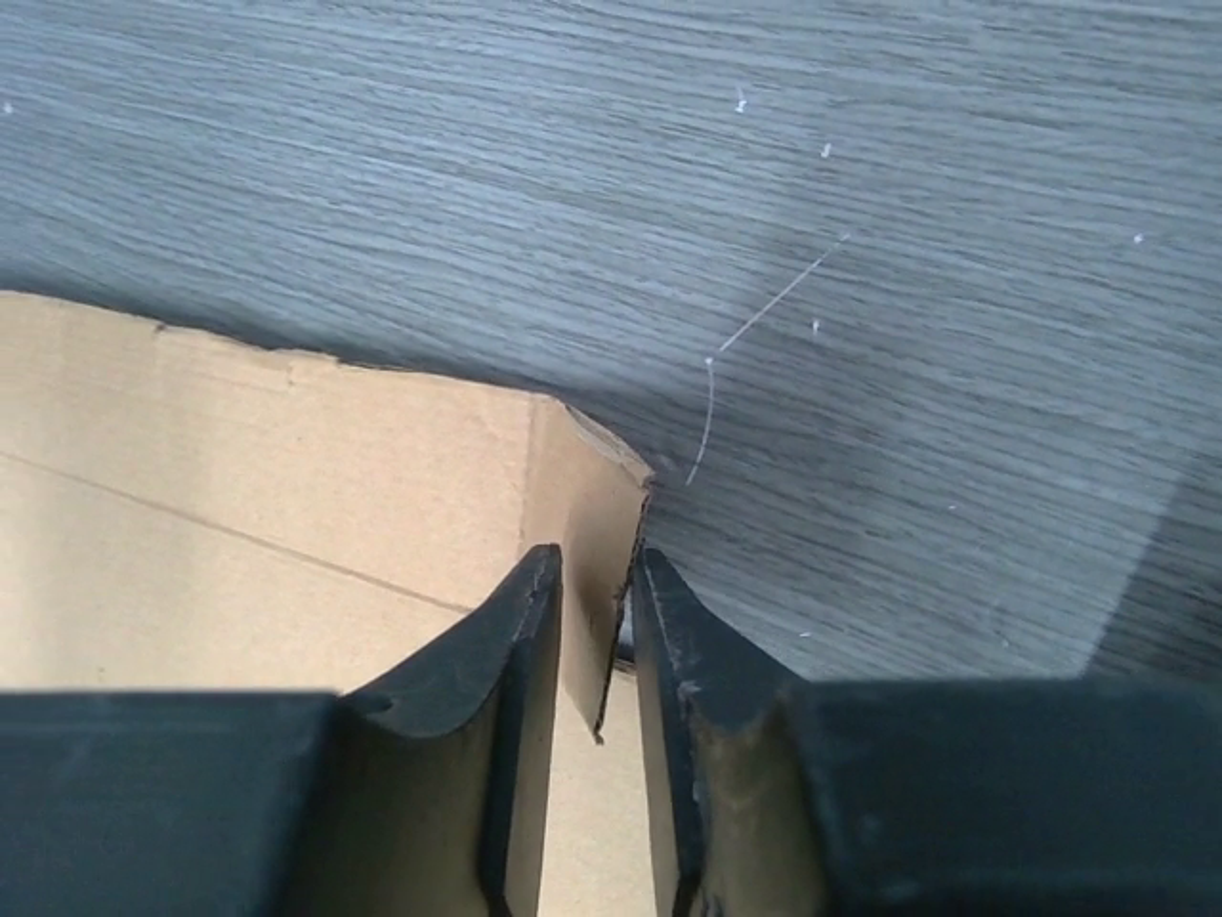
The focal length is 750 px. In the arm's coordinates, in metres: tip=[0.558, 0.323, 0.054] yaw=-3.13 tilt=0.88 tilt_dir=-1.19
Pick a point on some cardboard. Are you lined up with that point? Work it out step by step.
Cardboard: at (231, 514)
Where the gripper would land, going straight down: (600, 552)
Gap right in the image: about -0.136 m
Gap up in the image: about -0.003 m
Image right, in the arm's axes = (cos(yaw), sin(yaw)) = (cos(-3.13), sin(-3.13)) = (-1.000, -0.012)
Image up, in the arm's axes = (-sin(yaw), cos(yaw)) = (0.012, -1.000)
Move = gap right * image right + gap up * image up = -0.136 * (-1.000, -0.012) + (-0.003) * (0.012, -1.000) = (0.136, 0.005) m
Goal = tip + move = (0.558, 0.323) + (0.136, 0.005) = (0.694, 0.328) m
Length of the move = sqrt(0.136^2 + 0.005^2) = 0.136 m
Lined up (within 0.02 m)? 0.136 >= 0.02, so no
